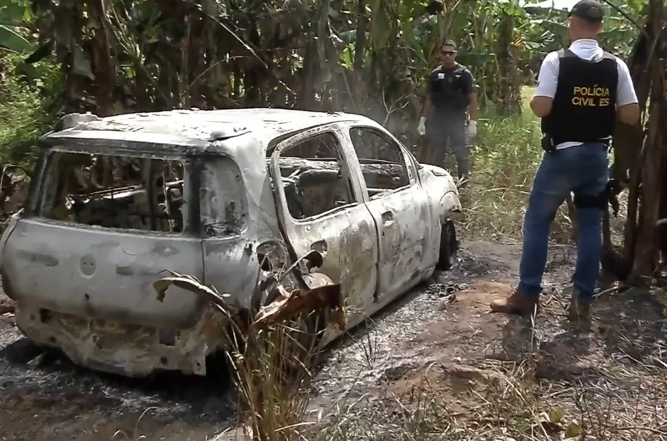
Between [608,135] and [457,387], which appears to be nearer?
[457,387]

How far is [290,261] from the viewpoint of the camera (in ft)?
13.5

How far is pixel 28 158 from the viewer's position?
29.4 feet

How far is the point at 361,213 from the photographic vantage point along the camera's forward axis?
4.88 m

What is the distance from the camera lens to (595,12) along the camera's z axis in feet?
16.4

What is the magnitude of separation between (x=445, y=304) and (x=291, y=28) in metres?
4.39

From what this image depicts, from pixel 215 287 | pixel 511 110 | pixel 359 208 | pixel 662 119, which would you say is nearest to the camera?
pixel 215 287

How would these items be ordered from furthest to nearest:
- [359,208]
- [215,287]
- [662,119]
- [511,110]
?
[511,110], [662,119], [359,208], [215,287]

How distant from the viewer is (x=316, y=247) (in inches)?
170

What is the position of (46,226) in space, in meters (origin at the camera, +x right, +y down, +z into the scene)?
(-1.62, 0.03, 4.24)

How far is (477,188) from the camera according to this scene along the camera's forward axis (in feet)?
29.7

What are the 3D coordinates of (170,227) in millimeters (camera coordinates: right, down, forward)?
(-1062, 45, 4914)

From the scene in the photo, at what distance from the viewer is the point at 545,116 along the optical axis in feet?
16.6

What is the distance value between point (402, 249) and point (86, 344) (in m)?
2.26

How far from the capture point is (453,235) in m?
6.68

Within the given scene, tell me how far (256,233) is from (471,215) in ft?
16.0

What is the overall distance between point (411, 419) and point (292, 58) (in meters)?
6.43

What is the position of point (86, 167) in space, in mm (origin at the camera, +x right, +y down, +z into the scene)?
(-1752, -376, 5328)

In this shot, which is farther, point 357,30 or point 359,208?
point 357,30

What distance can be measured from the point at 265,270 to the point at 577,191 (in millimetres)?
2446

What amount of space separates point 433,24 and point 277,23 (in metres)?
3.54

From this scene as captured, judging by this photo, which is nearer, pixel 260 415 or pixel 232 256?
pixel 260 415

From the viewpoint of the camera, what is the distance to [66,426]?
382cm
